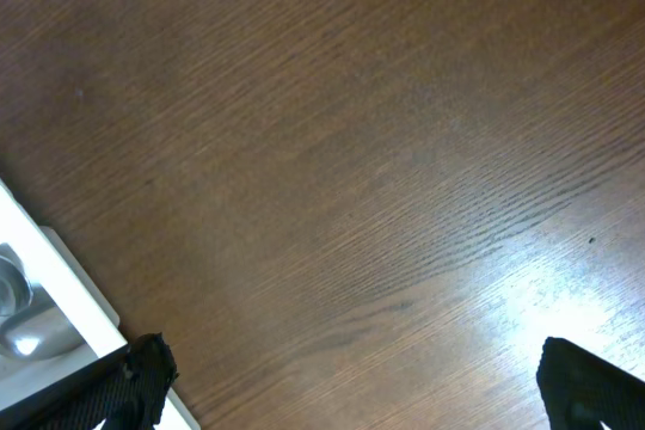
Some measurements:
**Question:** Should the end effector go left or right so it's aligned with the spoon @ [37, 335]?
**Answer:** Left

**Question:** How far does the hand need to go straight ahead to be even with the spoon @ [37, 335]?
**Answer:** About 12.0 centimetres

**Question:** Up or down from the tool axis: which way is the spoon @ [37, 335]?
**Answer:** Down

